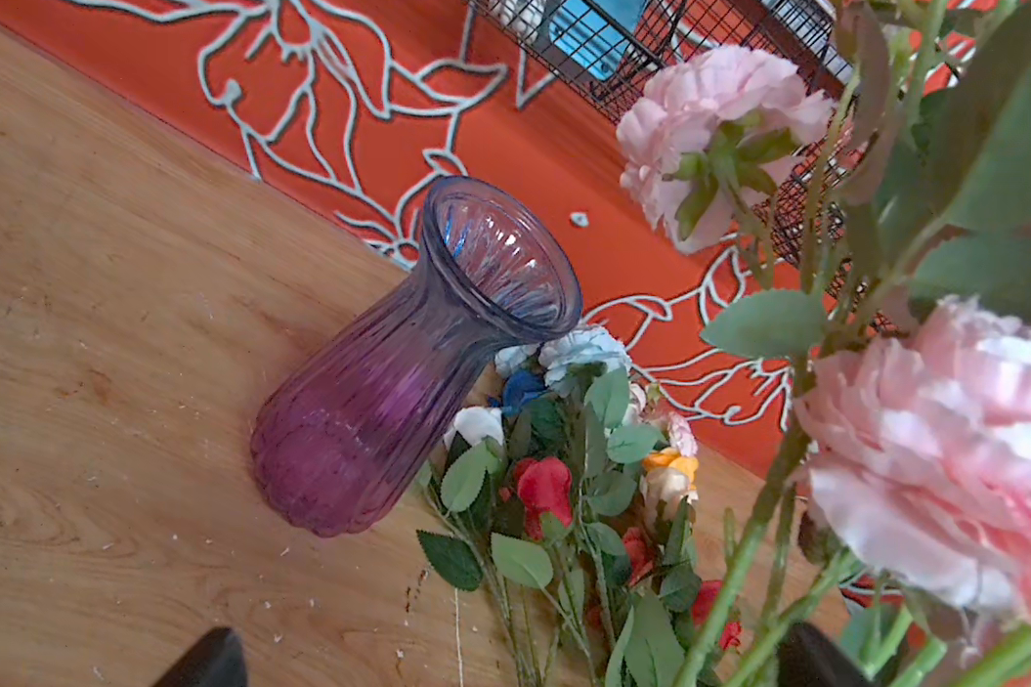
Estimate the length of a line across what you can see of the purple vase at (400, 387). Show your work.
Actual size ≈ 22.7 cm
Endpoints: (296, 524), (533, 216)
Apparent size = √((533 - 296)² + (524 - 216)²) = 389 px
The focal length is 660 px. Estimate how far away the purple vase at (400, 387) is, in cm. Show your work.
Depth = focal length × actual size / apparent size = 660 × 22.7 / 389 = 38.5 cm
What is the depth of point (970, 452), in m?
0.12
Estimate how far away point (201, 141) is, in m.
0.60
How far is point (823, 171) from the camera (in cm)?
20.6
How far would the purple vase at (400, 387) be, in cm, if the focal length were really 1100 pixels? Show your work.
Depth = focal length × actual size / apparent size = 1100 × 22.7 / 389 = 64.2 cm
